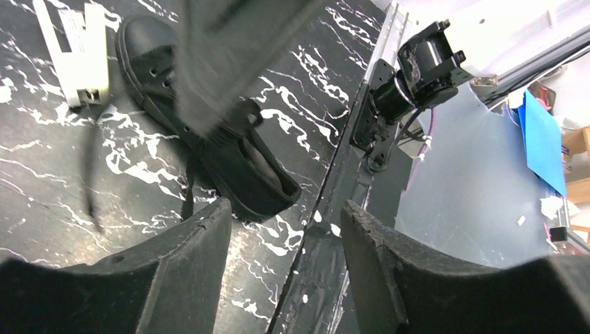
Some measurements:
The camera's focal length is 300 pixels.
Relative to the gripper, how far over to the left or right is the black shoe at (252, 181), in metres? 0.032 metres left.
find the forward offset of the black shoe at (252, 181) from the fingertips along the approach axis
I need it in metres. ~0.089 metres.
